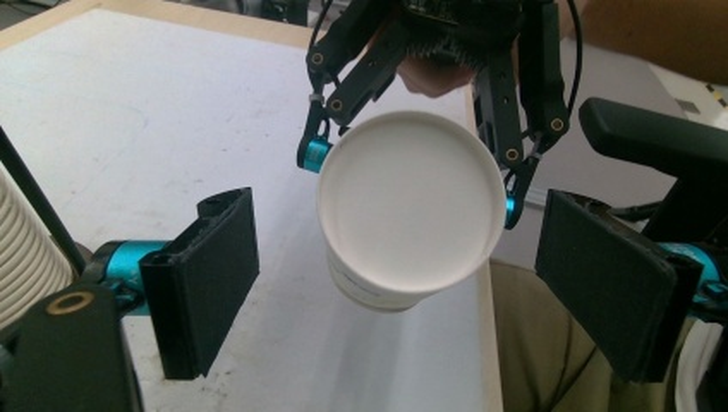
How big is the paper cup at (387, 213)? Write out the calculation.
True span ≈ 6.1 cm
Opposite edges: (321, 226), (504, 190)
Span in pixels = √((504 − 321)² + (226 − 190)²) = 187 px
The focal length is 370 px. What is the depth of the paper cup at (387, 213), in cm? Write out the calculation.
Depth = focal length × true span / span in pixels = 370 × 6.1 / 187 = 12.1 cm
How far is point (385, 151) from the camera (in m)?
0.122
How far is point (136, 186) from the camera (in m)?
0.284
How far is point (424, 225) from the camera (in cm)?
11.9
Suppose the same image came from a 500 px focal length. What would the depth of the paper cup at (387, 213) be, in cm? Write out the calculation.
Depth = focal length × true span / span in pixels = 500 × 6.1 / 187 = 16.3 cm
